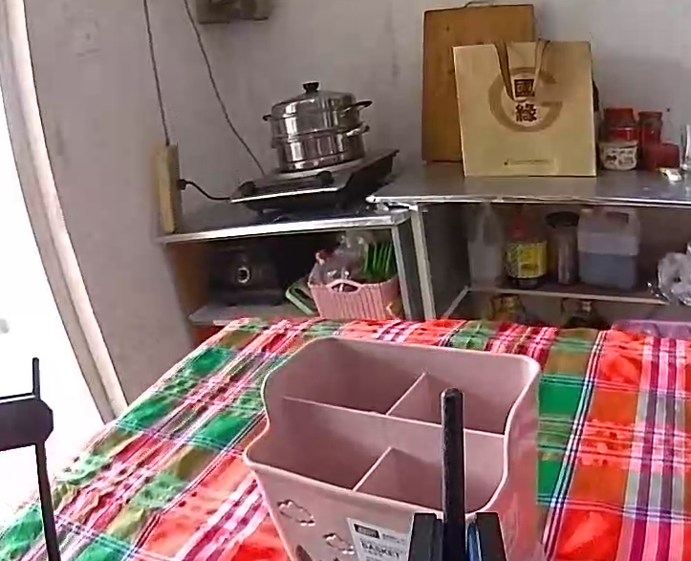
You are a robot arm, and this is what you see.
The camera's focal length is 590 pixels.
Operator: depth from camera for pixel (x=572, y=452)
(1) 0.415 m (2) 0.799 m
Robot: 1
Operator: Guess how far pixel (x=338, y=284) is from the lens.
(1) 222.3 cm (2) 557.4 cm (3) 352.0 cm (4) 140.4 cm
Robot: 4
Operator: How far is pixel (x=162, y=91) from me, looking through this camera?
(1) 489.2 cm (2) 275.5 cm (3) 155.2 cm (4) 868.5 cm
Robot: 3
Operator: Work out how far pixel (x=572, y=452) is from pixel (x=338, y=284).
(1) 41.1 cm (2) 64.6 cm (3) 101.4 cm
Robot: 3
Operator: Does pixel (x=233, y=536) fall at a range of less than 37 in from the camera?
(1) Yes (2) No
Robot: 1
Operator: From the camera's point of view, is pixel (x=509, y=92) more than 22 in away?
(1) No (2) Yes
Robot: 2
